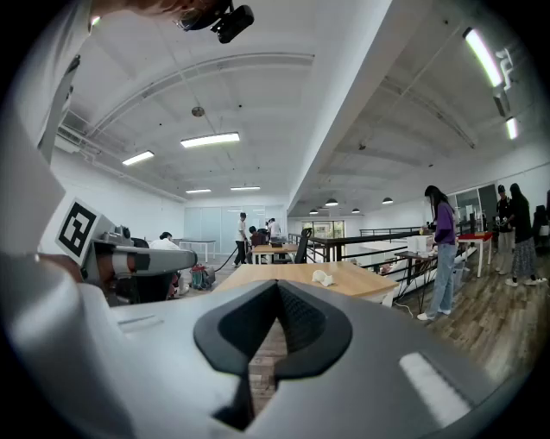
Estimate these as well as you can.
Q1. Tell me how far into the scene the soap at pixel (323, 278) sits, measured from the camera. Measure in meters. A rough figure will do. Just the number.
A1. 0.8

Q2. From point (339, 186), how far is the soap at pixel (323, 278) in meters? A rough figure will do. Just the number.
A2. 6.3

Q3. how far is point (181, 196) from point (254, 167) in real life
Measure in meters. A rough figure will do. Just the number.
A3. 3.8

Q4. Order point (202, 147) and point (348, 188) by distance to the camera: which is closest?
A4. point (202, 147)

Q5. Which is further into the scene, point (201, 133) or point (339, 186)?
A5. point (339, 186)

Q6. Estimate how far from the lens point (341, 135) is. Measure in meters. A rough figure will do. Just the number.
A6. 1.2

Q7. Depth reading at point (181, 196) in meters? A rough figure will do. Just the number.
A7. 5.4

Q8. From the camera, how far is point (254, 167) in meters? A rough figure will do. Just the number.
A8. 4.8

